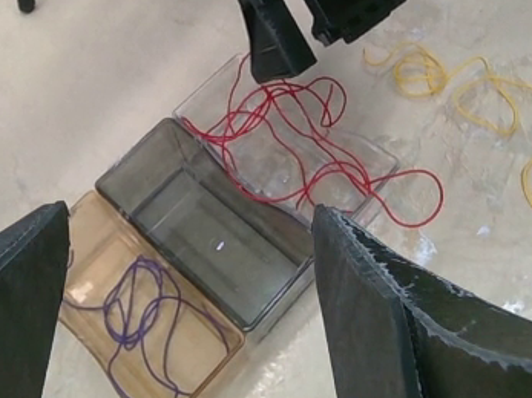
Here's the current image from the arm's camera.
Measured left/right from the fingertips, the amber bin at (108,244) sits 0.08 metres left.
Ignoring sideways offset, the amber bin at (108,244) is ahead of the fingertips along the approach axis by 0.17 metres.
